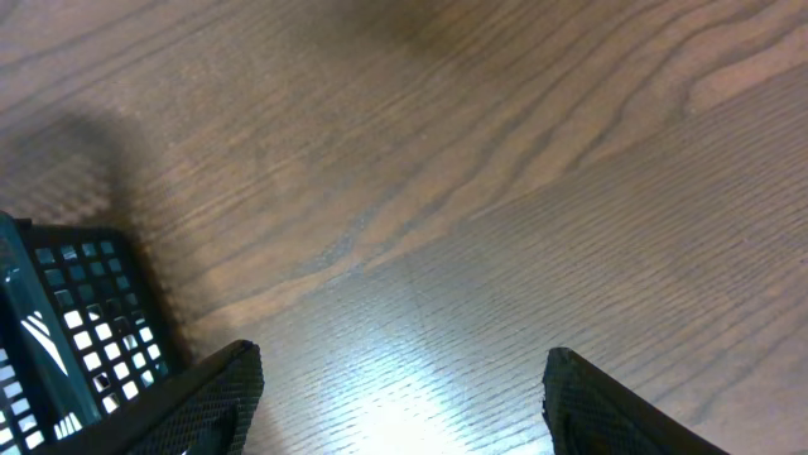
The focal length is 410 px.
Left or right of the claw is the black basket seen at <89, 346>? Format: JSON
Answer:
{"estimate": "left"}
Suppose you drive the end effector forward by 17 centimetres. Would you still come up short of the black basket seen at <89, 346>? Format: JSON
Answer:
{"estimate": false}
